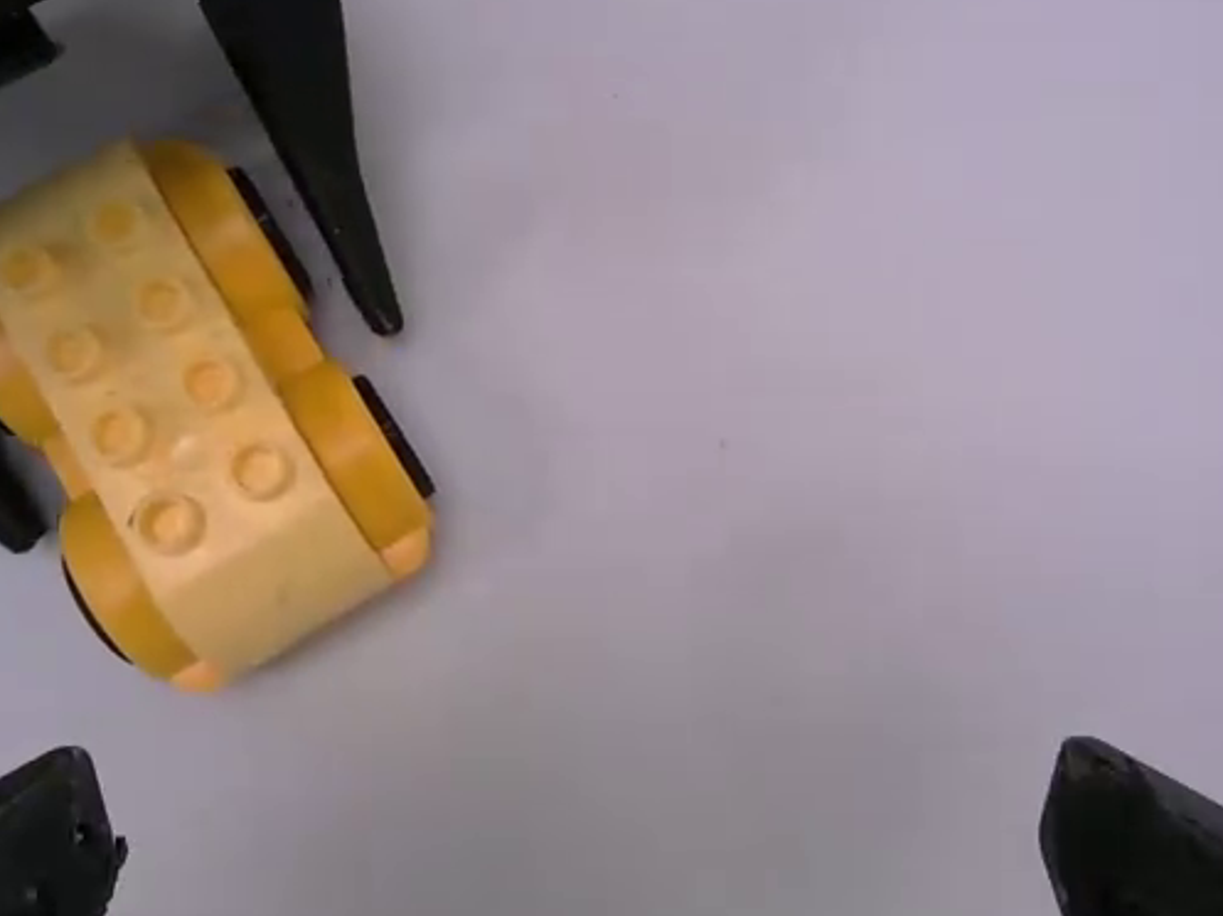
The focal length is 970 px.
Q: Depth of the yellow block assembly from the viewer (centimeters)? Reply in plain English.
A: It's 15.3 cm away.
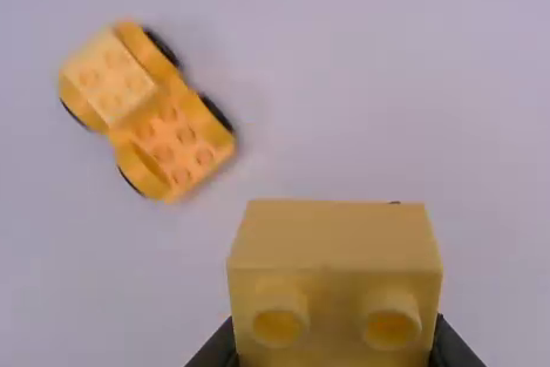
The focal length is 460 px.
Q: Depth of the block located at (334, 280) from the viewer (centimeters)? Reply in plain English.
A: It's 6.8 cm away.
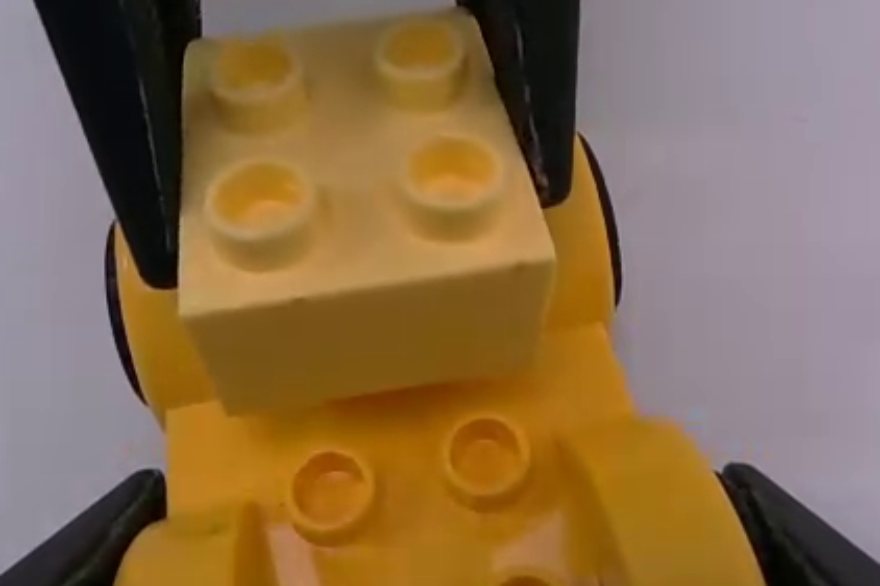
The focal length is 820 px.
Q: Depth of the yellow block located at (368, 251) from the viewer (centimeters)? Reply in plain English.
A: It's 7.5 cm away.
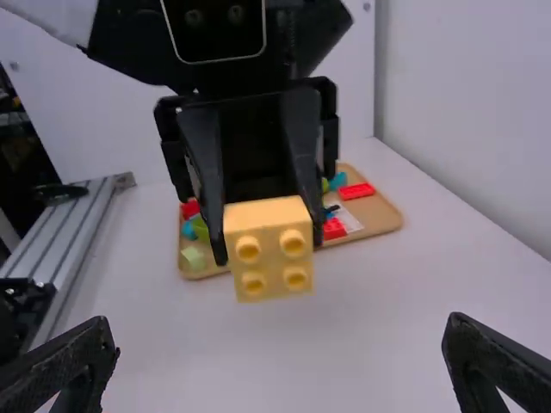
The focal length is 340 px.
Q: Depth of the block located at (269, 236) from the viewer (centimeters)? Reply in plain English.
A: It's 11.6 cm away.
